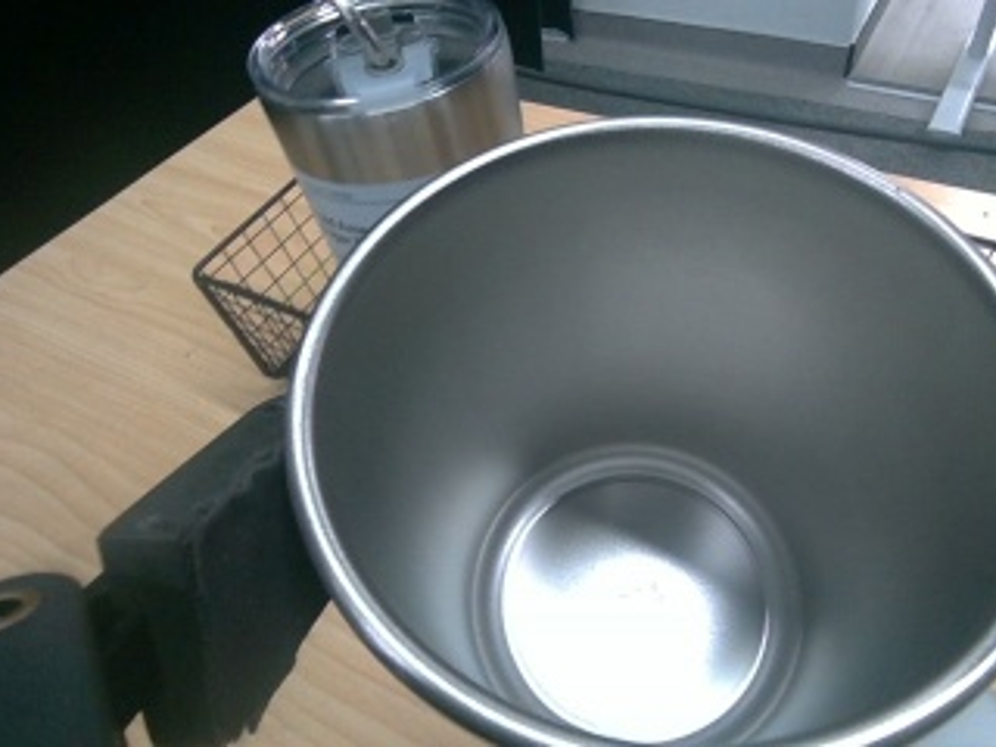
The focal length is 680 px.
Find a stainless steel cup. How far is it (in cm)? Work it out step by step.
Pixel: (381, 122)
Edges: (283, 151), (506, 40)
Size in the image = √((506 - 283)² + (151 - 40)²) = 249 px
Physical size ≈ 8.3 cm
Distance from the camera = focal length · physical size / size in the image = 680 · 8.3 / 249 = 22.7 cm
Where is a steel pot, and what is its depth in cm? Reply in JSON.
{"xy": [683, 483], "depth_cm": 11.9}
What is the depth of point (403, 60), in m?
0.226
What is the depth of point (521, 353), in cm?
10.2
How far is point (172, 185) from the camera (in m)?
0.486
